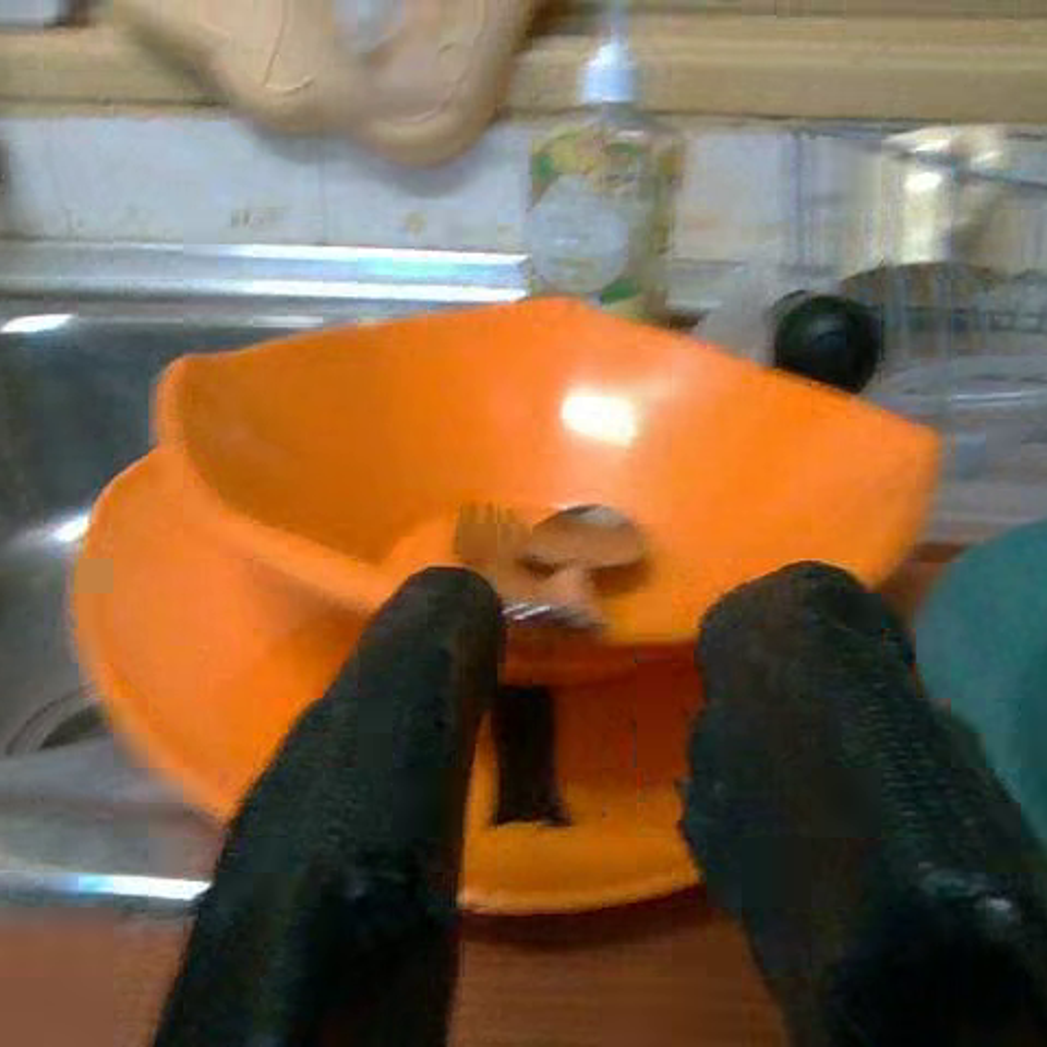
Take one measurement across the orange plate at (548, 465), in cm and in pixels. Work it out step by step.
Physical span ≈ 18.7 cm
Edge pixels: (157, 417), (926, 513)
Apparent span = √((926 − 157)² + (513 − 417)²) = 775 px
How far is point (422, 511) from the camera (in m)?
0.291
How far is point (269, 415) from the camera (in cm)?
25.7
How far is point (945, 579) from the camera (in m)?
0.233
